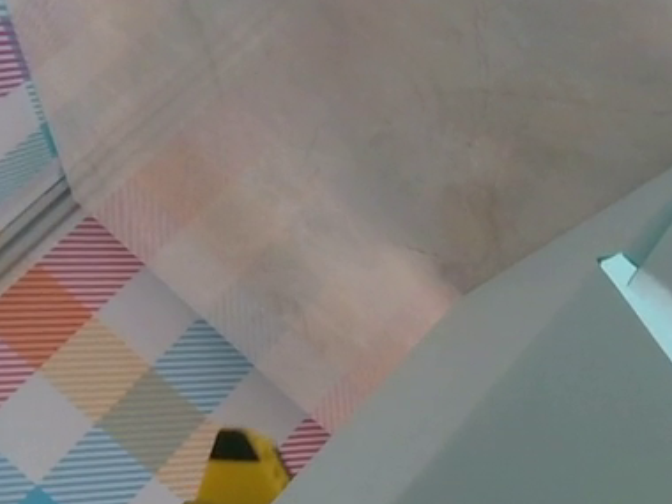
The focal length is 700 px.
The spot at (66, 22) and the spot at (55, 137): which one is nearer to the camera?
the spot at (66, 22)
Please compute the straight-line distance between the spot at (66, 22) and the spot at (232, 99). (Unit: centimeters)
12.7 centimetres
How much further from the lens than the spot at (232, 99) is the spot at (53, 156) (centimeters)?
42.3 centimetres
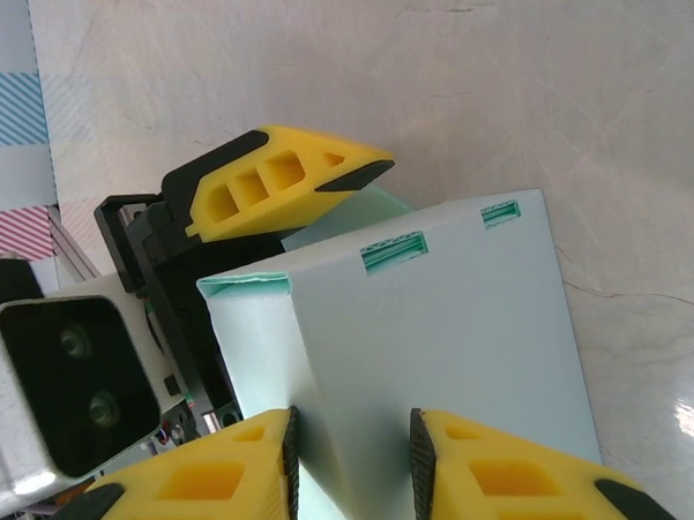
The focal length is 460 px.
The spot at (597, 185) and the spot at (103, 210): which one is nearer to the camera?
the spot at (597, 185)
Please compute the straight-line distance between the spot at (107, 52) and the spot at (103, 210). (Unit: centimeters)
26.4 centimetres
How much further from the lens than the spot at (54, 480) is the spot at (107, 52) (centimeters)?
26.5 centimetres
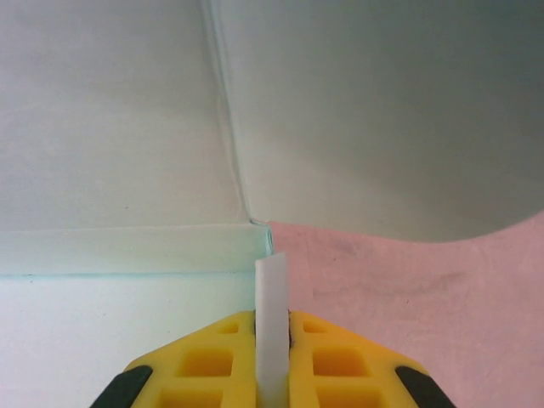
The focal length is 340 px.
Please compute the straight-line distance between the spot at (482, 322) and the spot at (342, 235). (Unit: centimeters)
9.6 centimetres
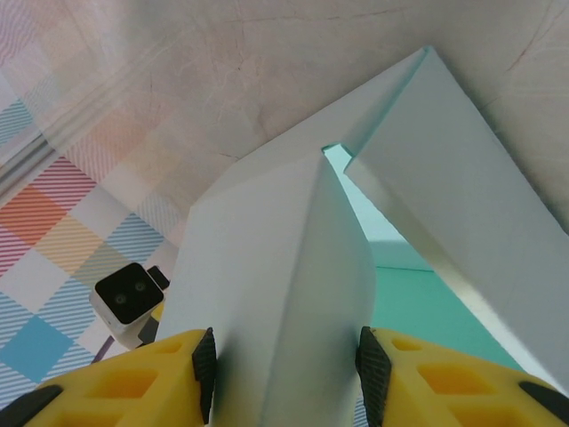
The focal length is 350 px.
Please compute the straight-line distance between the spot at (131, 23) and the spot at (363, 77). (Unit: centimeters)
12.1 centimetres
